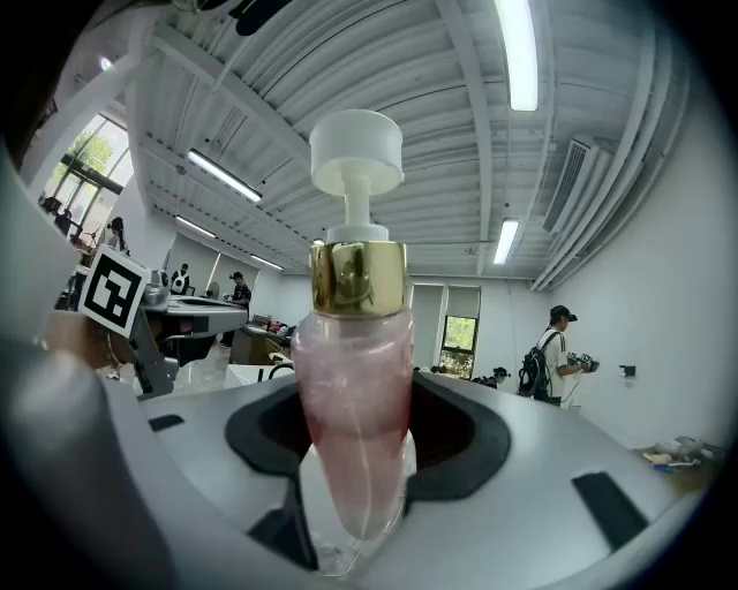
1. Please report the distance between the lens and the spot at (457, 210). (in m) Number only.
2.038
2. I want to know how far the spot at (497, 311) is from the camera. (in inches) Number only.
122.8
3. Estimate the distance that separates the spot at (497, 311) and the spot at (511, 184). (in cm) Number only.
259.4
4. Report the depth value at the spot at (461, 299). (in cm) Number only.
367.5
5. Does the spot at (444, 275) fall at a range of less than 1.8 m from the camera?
no
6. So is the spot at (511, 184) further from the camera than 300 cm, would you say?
no
